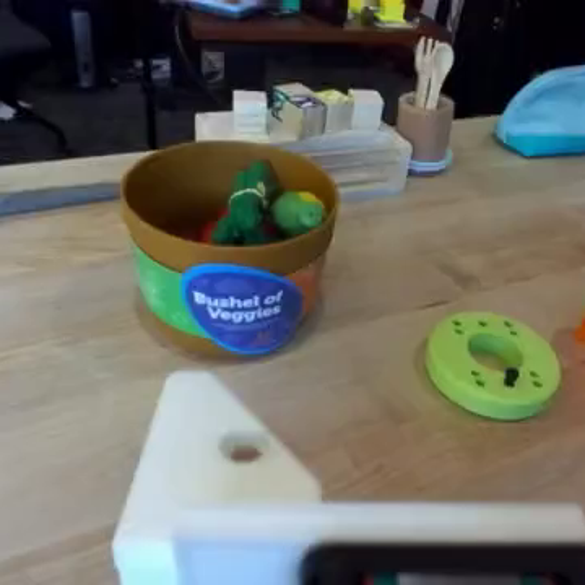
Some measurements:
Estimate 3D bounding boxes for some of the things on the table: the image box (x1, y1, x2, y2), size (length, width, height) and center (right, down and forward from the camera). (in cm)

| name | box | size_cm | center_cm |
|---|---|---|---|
| green plastic ring | [426, 312, 561, 421] | [8.3, 8.1, 2.3] | [13.3, 5.0, 39.3] |

